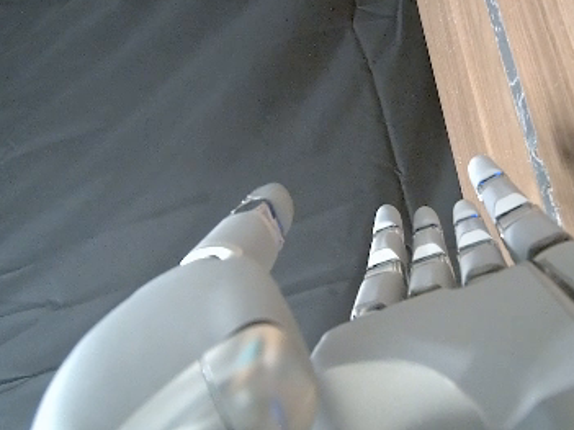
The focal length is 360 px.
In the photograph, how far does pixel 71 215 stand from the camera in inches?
27.44

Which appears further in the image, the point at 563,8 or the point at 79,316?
the point at 79,316

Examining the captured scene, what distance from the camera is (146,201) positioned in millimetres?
651

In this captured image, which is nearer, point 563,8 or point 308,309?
point 563,8

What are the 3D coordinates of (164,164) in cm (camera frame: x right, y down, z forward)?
(-19.0, -7.7, 65.6)

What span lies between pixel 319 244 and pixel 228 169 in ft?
0.63

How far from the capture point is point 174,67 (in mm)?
698

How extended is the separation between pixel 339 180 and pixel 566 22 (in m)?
0.40

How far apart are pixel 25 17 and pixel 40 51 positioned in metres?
0.10

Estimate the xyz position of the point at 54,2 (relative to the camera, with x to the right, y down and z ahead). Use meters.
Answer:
(-0.446, -0.393, 0.843)

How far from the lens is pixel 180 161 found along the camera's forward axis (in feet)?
2.12

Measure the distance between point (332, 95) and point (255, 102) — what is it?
13.0cm

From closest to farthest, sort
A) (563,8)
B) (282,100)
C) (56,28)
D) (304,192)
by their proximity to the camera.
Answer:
(563,8), (304,192), (282,100), (56,28)

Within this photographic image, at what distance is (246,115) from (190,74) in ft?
0.45

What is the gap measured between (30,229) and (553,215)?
0.78 meters

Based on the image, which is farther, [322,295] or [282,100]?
[282,100]

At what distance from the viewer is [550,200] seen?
0.20 metres

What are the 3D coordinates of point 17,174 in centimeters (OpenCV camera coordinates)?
(-45.1, -6.8, 76.0)

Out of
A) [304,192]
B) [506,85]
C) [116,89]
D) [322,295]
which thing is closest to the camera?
[506,85]

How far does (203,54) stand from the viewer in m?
0.68

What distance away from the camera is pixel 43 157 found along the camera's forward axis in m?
0.75

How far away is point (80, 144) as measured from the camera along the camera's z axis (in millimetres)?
729

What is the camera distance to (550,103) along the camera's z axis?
0.18 metres
